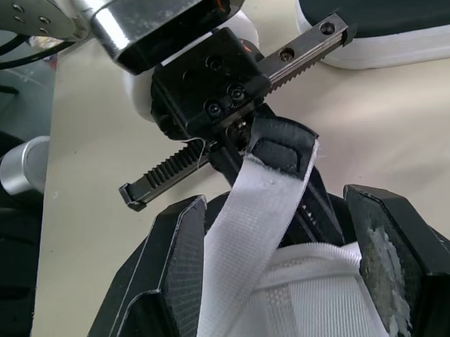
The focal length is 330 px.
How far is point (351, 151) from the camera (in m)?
0.157
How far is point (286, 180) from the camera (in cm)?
10.8
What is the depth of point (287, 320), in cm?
10.4
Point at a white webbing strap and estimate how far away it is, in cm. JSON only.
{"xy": [241, 241], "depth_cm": 10.9}
